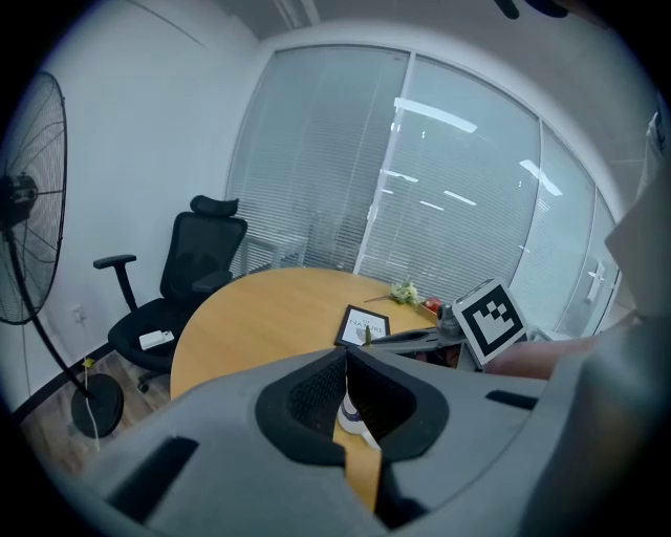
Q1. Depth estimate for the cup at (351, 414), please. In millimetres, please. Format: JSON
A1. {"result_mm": 161}

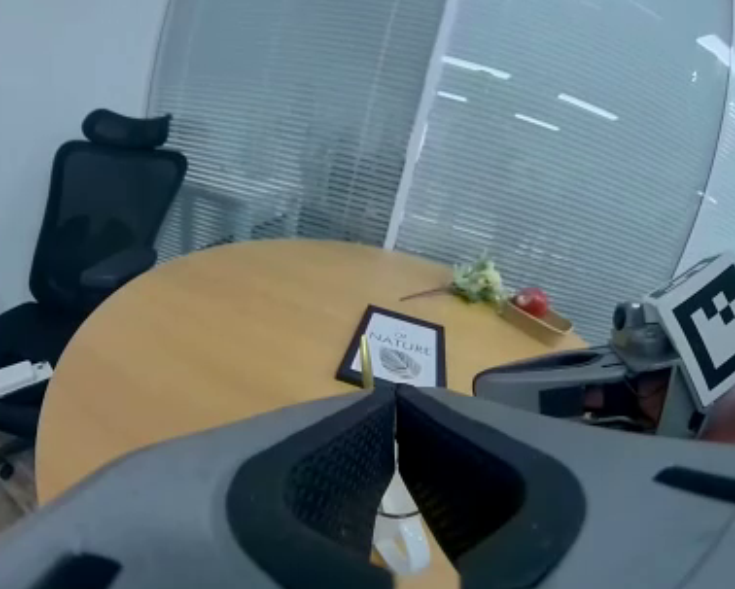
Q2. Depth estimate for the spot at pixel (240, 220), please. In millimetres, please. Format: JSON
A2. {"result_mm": 995}

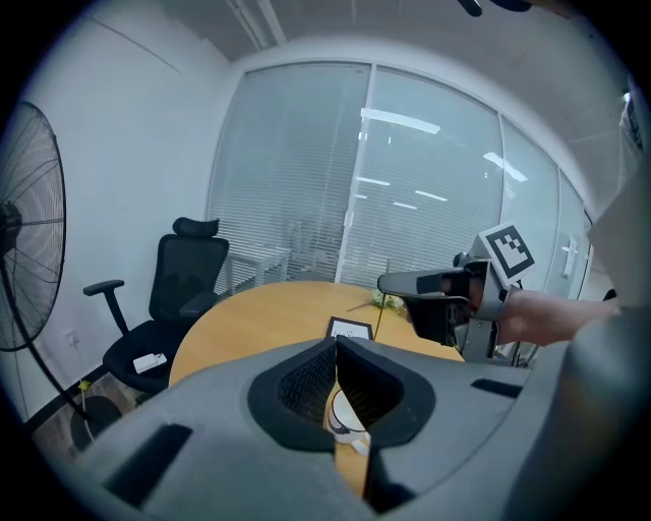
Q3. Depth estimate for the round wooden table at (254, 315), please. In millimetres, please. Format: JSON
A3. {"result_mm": 465}

